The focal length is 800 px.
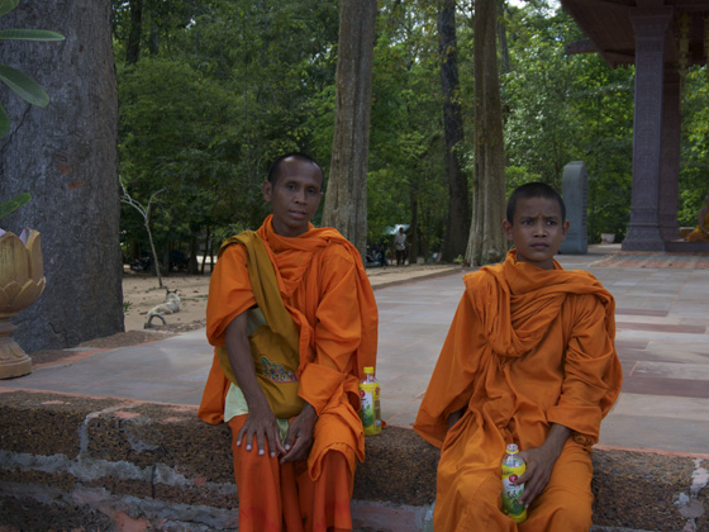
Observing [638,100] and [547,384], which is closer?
[547,384]

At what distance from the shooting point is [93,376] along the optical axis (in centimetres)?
429

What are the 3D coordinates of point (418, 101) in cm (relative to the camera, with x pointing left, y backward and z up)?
(-197, -2472, 505)

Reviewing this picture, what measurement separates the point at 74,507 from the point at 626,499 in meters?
2.38

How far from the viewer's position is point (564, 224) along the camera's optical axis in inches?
112

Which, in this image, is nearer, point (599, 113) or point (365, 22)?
point (365, 22)

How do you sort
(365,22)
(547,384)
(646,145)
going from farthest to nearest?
1. (646,145)
2. (365,22)
3. (547,384)

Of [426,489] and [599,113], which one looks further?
[599,113]

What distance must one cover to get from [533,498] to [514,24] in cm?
1396

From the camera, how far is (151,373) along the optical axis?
4360mm

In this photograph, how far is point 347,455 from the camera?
2.77 meters

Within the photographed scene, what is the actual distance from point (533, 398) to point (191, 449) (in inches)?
57.7

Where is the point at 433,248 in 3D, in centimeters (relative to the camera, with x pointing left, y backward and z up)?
(-352, -3559, 76)

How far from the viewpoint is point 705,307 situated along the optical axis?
22.1ft

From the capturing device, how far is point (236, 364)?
296cm

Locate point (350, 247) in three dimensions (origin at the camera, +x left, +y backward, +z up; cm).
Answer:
(2, -320, 7)

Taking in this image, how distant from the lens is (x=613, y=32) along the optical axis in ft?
49.8

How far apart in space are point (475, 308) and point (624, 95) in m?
22.6

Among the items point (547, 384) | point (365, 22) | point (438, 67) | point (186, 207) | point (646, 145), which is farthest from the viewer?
point (438, 67)

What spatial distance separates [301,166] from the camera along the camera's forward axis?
3.19 meters

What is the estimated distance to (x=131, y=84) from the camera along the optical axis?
1813 centimetres

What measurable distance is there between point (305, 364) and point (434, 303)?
15.2 ft

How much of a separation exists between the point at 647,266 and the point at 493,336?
9520 millimetres
